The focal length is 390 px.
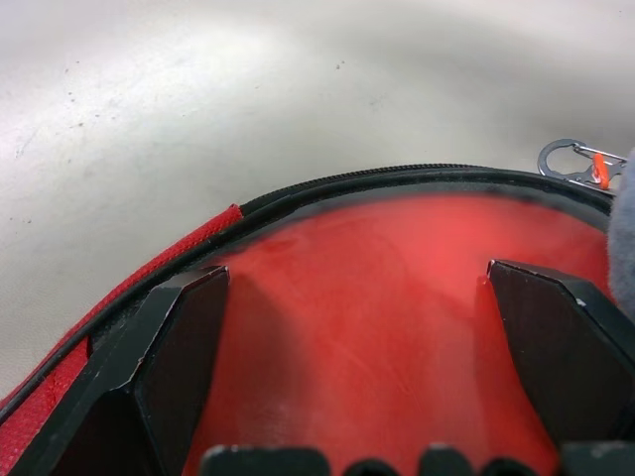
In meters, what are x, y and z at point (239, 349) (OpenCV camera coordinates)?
(-0.017, 0.026, 0.092)

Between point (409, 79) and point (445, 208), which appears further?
point (409, 79)

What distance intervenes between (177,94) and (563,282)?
0.504ft

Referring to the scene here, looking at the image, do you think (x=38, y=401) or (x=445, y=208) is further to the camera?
(x=445, y=208)

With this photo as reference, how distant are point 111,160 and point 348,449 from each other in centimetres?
12.3

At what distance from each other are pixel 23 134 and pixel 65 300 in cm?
8.1

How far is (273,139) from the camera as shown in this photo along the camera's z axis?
148mm

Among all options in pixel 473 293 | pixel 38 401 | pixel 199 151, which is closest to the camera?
pixel 38 401

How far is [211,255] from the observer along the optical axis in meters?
0.10

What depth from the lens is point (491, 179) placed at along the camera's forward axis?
0.384ft

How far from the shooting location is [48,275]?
0.11m

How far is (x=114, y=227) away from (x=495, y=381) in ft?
0.38

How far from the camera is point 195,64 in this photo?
175 mm

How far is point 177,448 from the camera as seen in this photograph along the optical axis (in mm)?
67

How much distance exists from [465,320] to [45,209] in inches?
5.18

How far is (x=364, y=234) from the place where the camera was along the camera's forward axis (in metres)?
0.11

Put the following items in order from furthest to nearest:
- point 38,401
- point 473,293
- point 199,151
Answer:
1. point 199,151
2. point 473,293
3. point 38,401

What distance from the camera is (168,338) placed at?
6.4 centimetres

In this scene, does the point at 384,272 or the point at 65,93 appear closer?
the point at 384,272

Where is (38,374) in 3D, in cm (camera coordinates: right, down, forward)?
(-5.7, 2.8, 8.0)

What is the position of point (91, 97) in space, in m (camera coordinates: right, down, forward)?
(-0.092, -0.058, 0.161)

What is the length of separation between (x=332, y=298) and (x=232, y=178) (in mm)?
60

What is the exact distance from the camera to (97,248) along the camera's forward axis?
11.7 centimetres
